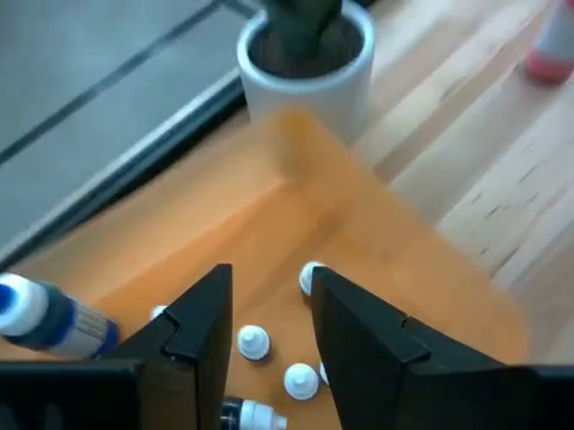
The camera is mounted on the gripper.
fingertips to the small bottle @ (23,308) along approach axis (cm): 5.9
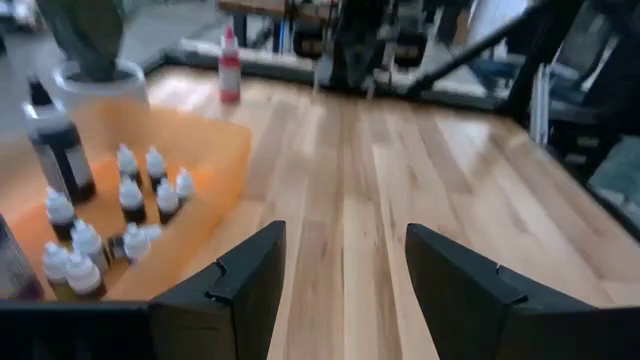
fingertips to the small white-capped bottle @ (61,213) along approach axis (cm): 13.4
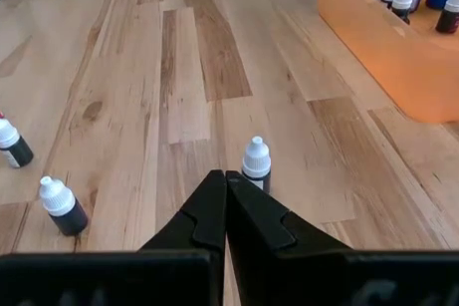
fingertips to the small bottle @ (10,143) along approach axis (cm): 13.6
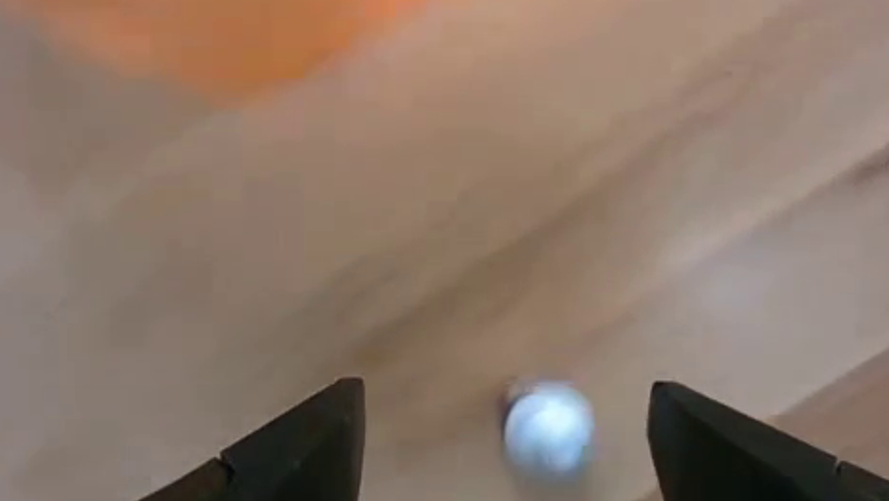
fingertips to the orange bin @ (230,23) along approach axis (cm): 7.4
